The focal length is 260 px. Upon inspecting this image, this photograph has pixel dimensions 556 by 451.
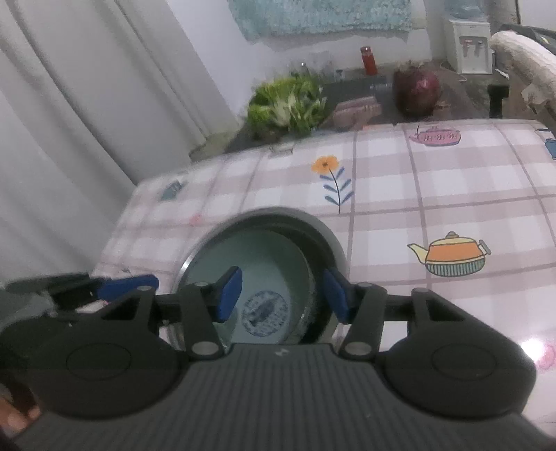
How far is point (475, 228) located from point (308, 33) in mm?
1846

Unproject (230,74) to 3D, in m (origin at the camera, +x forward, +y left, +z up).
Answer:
(1.570, 0.349, 0.929)

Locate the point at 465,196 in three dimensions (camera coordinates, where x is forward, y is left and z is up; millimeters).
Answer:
(220, -191, 15)

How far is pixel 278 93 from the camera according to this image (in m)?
0.497

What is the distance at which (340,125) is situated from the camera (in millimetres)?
479

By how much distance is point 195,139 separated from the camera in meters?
1.666

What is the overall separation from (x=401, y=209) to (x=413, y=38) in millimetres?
1777

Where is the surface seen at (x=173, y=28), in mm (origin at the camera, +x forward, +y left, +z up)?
(1157, 641, 1078)

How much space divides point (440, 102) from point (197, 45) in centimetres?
144.1

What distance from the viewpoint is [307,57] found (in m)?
1.680

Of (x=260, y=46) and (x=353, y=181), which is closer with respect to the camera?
(x=353, y=181)

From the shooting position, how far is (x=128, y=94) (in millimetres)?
1168

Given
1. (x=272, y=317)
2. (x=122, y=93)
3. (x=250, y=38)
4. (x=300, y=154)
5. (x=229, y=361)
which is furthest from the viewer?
(x=250, y=38)

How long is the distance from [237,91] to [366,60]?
90.5 centimetres

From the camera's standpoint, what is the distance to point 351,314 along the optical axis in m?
0.086

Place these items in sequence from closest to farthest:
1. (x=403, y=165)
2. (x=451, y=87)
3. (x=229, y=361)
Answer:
(x=229, y=361) < (x=403, y=165) < (x=451, y=87)

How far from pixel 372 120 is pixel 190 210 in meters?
0.364

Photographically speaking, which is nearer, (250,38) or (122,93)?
(122,93)

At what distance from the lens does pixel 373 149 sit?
32.0cm

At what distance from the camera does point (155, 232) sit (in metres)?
0.390

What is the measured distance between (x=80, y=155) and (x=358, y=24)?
72.10 inches

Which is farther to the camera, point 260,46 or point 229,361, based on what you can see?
point 260,46

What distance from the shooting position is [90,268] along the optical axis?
102.2cm
